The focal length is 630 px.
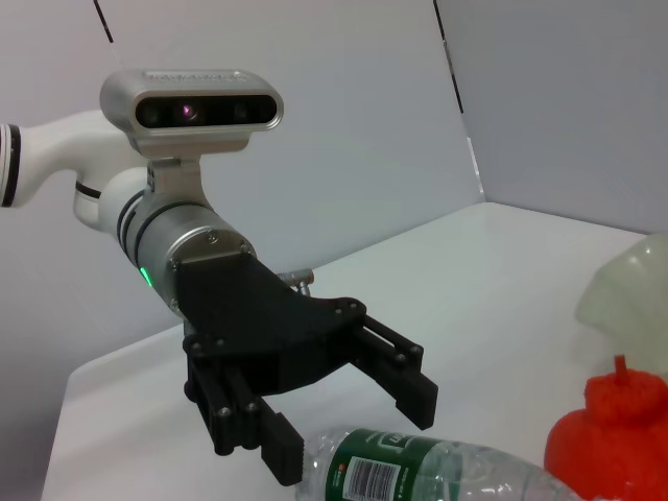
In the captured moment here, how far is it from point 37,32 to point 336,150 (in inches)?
14.43

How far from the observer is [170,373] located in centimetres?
66.2

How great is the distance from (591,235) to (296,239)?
0.37 metres

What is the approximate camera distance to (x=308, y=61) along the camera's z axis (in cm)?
78.9

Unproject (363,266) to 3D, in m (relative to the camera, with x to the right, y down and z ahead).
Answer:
(0.029, 0.019, 0.792)

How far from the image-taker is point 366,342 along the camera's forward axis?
0.946 ft

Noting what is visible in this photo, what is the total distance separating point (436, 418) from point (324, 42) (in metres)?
0.52

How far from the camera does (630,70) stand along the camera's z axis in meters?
0.56

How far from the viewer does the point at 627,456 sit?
290 millimetres

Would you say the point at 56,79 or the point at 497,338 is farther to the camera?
the point at 56,79

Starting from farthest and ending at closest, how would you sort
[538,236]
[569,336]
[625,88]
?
[538,236] → [625,88] → [569,336]

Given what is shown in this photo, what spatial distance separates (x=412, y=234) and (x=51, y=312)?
465 millimetres

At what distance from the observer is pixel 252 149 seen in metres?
0.79

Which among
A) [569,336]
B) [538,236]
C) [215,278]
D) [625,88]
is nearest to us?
[215,278]

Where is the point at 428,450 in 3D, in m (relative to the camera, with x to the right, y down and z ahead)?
(0.044, 0.100, 0.319)

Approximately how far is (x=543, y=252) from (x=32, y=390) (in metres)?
0.62

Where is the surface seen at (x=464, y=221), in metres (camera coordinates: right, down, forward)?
(0.164, -0.040, 0.837)

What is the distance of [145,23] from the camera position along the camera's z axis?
0.72m

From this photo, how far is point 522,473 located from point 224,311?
158mm

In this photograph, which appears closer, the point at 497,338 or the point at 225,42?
the point at 497,338

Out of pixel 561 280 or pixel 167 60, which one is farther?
pixel 167 60

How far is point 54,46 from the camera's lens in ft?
2.29

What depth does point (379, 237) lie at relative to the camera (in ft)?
2.87
